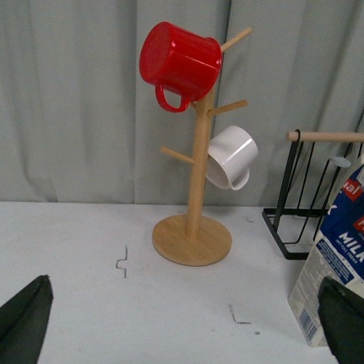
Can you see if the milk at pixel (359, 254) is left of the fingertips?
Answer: Nope.
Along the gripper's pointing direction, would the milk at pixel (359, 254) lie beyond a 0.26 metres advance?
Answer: Nope.
